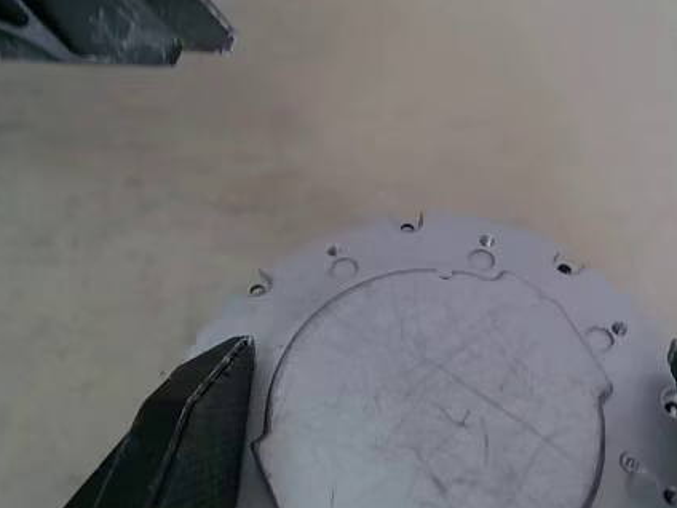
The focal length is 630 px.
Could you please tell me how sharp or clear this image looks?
The image is somewhat soft and hazy, with the background surface looking blurry.

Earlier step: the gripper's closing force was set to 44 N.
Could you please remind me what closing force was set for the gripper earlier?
The gripper's closing force was set to 44 N.

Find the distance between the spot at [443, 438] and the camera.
9.0cm.

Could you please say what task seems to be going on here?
Possibly handling or assembling a part

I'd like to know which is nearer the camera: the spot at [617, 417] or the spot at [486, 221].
The spot at [617, 417].

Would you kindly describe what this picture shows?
A round, scratched grey metallic part with small holes around its rim rests on a plain beige surface, with dark gripper fingers at the edges of the view.

